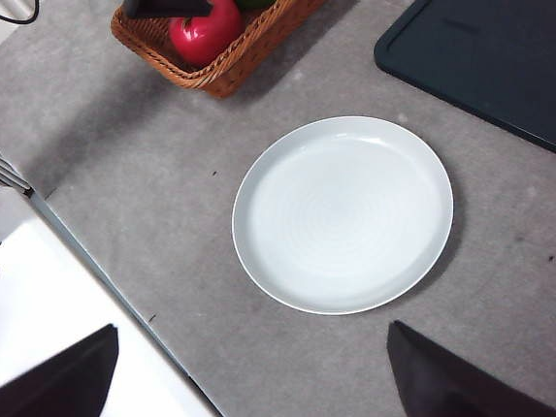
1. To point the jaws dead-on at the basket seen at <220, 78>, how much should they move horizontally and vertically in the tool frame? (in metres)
left 0.034 m and up 0.056 m
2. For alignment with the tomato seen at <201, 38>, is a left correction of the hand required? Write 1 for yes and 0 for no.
1
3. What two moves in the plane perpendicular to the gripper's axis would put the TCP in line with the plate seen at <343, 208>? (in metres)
right 0.080 m and down 0.048 m
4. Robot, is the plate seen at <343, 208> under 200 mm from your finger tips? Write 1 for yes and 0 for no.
0
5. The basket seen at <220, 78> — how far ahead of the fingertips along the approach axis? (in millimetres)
375 mm
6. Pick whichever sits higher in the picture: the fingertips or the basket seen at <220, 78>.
the basket seen at <220, 78>
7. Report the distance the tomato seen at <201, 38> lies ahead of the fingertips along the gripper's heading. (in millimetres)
410 mm
